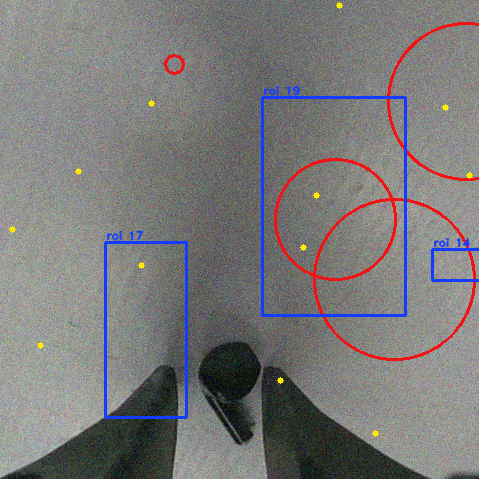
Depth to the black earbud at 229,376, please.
15.0 cm.
